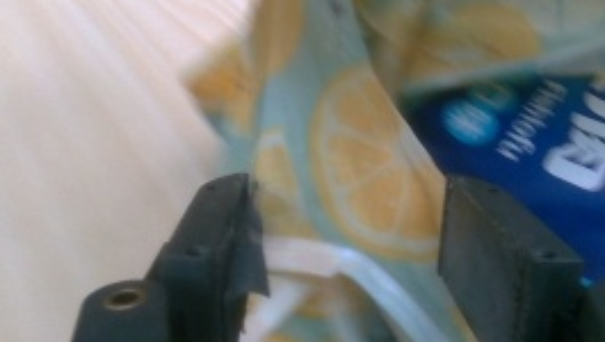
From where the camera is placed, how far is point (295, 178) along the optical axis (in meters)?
0.10

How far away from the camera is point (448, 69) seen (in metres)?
0.18

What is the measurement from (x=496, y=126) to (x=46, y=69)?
0.27 metres

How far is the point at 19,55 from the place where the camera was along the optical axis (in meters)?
0.32

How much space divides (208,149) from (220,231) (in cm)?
17.3

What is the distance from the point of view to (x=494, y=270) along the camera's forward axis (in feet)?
0.25

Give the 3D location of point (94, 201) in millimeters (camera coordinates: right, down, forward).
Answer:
(-102, 15, 243)

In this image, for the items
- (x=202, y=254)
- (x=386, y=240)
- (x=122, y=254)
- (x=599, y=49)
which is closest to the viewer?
(x=202, y=254)

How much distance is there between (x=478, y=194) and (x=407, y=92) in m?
0.10

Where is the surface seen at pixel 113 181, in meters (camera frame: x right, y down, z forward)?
(-0.095, 0.005, 0.248)

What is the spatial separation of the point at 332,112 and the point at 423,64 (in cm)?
8.1

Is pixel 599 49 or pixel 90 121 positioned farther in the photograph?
pixel 90 121

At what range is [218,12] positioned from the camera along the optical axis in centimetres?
30.2

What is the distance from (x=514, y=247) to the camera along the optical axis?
7.0 cm

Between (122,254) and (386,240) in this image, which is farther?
(122,254)

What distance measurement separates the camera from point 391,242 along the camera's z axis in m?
0.10

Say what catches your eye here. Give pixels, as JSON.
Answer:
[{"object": "pale handle strip", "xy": [389, 299]}]

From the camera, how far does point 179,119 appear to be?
0.26 m
